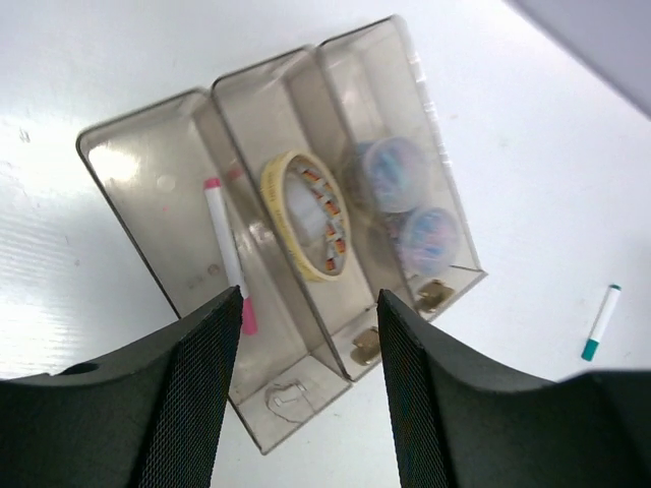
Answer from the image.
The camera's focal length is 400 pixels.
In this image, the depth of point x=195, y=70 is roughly 28.1cm.
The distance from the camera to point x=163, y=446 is 7.9cm.
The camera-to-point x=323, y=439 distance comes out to 36.6cm.
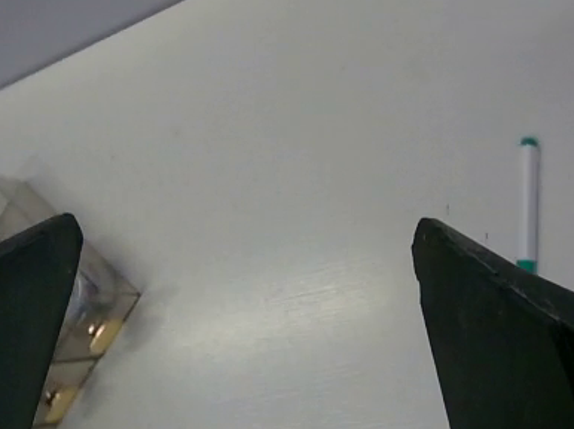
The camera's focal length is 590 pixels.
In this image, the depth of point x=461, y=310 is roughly 11.6cm.
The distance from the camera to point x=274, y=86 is 54.8cm.
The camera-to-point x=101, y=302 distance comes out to 53.0cm.
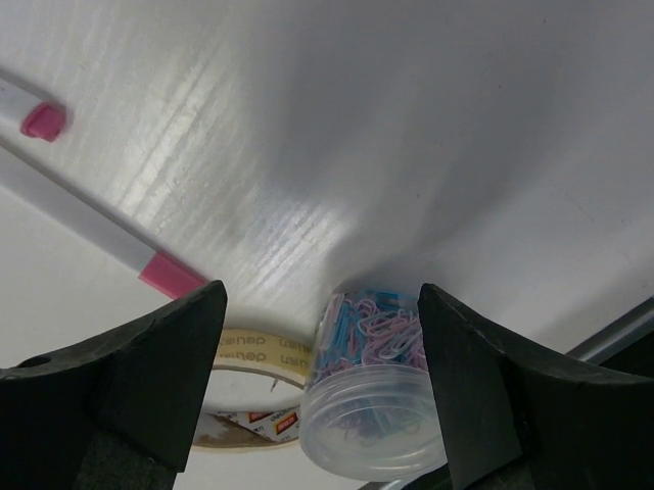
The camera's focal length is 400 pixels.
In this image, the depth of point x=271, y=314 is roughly 17.9cm.
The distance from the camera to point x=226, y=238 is 15.7cm.
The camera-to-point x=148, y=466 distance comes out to 9.1cm.
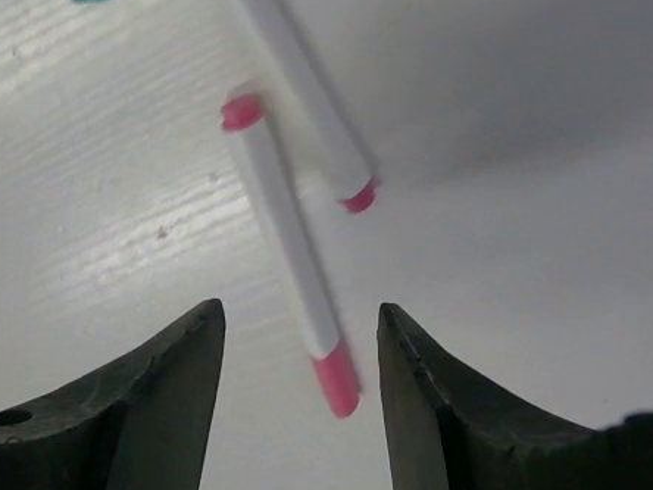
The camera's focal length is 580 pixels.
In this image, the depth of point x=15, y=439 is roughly 6.1cm.
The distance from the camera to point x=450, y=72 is 16.4cm.
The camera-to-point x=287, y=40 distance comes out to 16.1cm.
